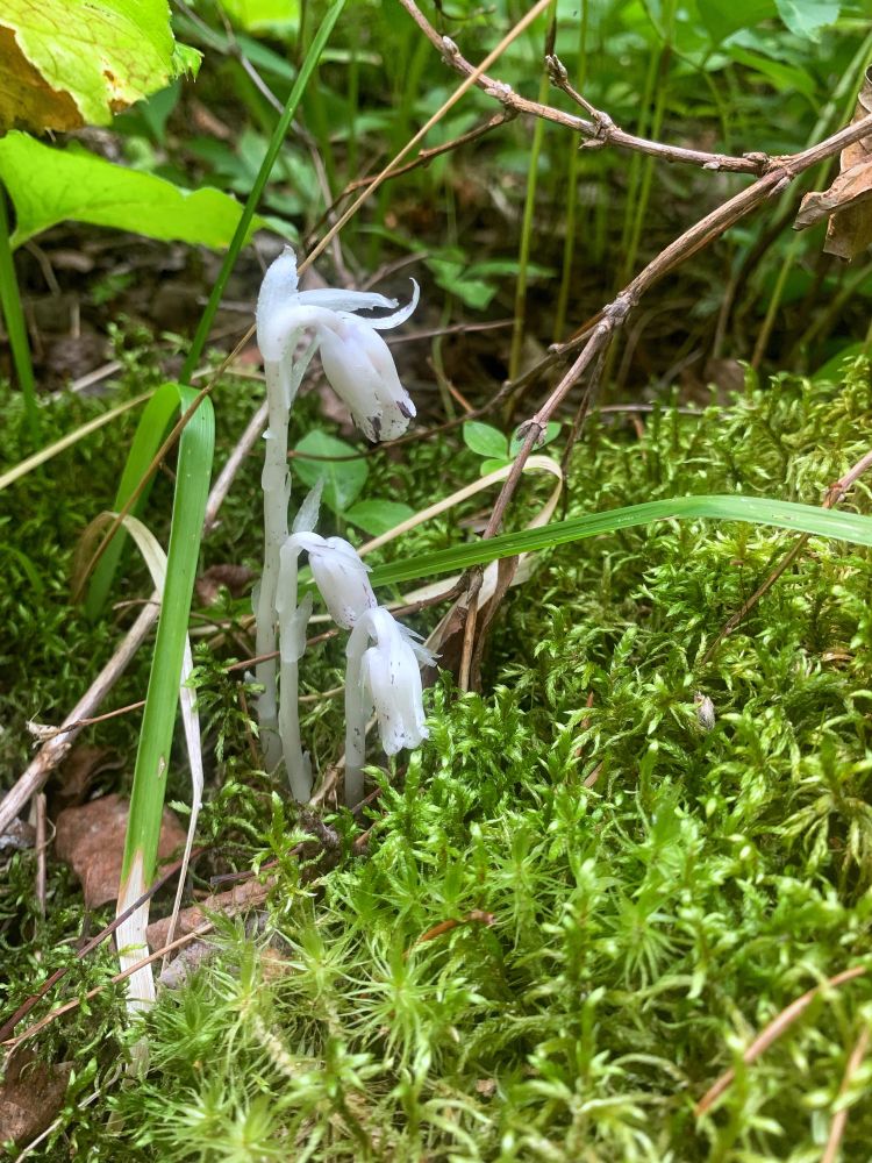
### Along its longest axis, how long is the cluster of white flowers near [329, 559]?
1) 3 in
2) 5 in
3) 2 in
2

